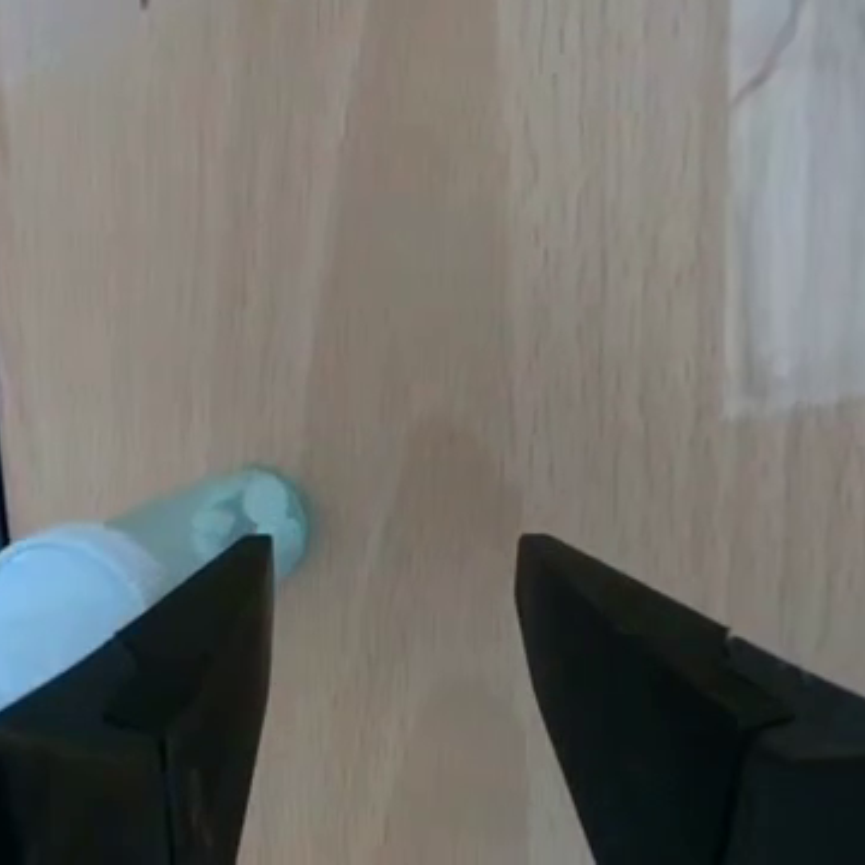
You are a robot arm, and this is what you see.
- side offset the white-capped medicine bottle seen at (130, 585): Left: 3.2 centimetres
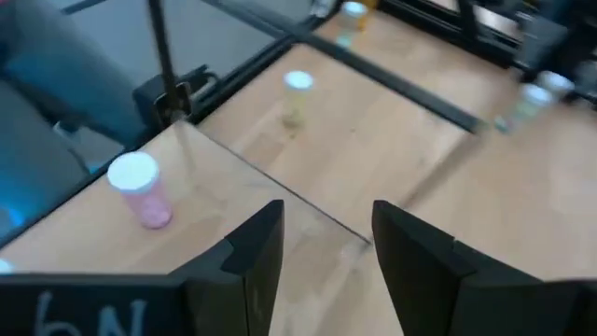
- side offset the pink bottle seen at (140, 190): Left: 9.9 centimetres
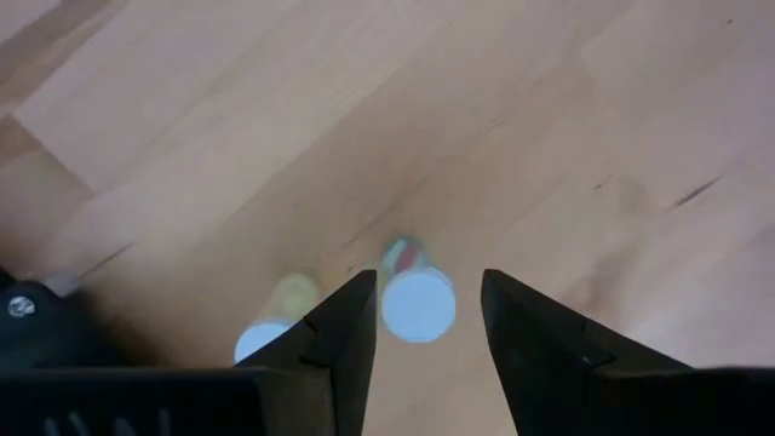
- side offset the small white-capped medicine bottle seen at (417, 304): Left: 0.1 centimetres
